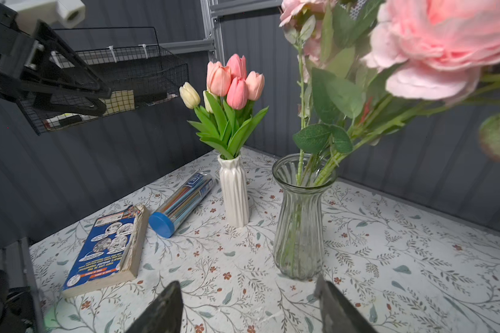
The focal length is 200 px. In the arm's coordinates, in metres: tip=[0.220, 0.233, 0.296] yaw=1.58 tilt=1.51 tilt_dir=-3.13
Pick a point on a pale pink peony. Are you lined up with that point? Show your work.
Pale pink peony: pixel (442, 40)
Spot straight below the gripper: below the image
Error right in the image ≈ 0.095 m
Error up in the image ≈ 0.055 m
Image right, in the arm's axes = (cos(yaw), sin(yaw)) = (cos(1.58), sin(1.58)) = (-0.009, 1.000)
Image up, in the arm's axes = (-sin(yaw), cos(yaw)) = (-1.000, -0.009)
Move = error right × image right + error up × image up = 0.095 × (-0.009, 1.000) + 0.055 × (-1.000, -0.009) = (-0.056, 0.095) m
Goal = tip + move = (0.220, 0.233) + (-0.056, 0.095) = (0.164, 0.328) m
Distance to move = √((-0.056)² + 0.095²) = 0.110 m
Lined up (within 0.02 m)? 0.110 ≥ 0.02, so no
